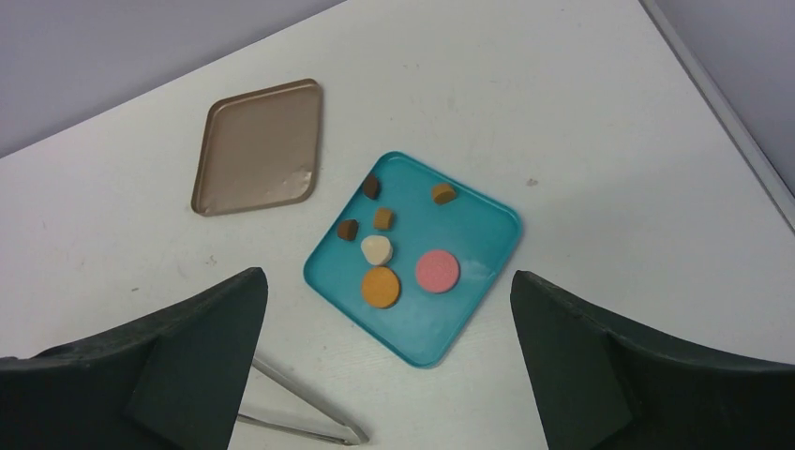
Which of the pink cookie or the brown gridded tin at (258,159) would throw a shadow covering less area if both stood equally far from a single light?
Answer:
The pink cookie.
If told to leave out the wider object, which of the teal plate at (471,227) or the orange round would you keep?
Answer:
The orange round.
